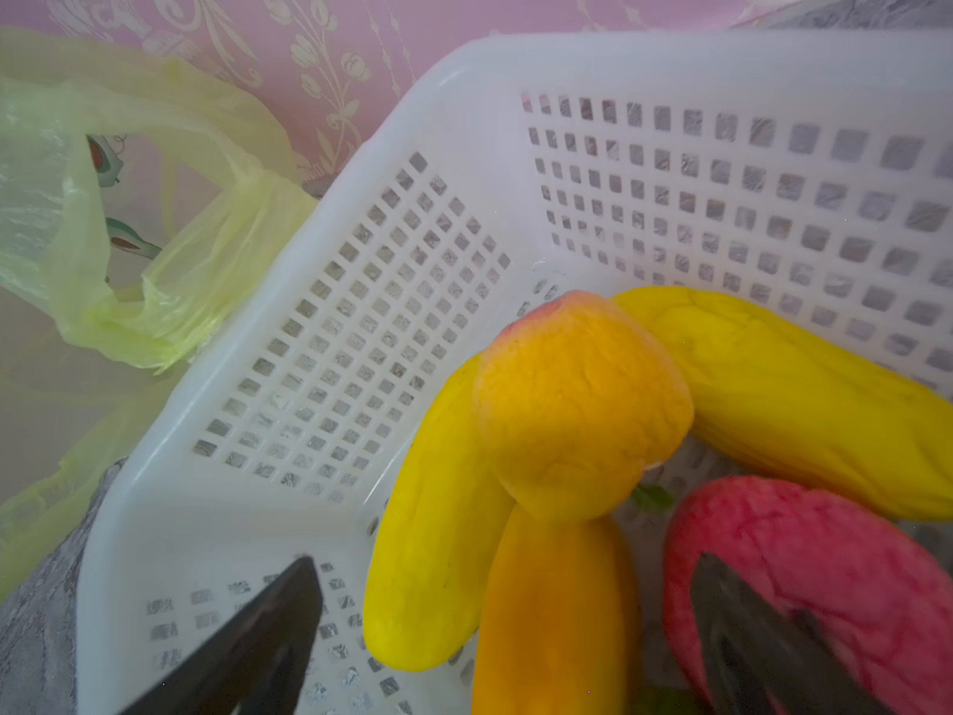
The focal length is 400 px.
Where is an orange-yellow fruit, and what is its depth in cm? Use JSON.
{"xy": [584, 406], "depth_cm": 11.1}
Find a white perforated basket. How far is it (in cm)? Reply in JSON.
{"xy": [838, 177], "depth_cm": 10.5}
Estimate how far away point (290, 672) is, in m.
0.08
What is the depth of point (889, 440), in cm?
10.9
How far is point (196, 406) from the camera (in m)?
0.17
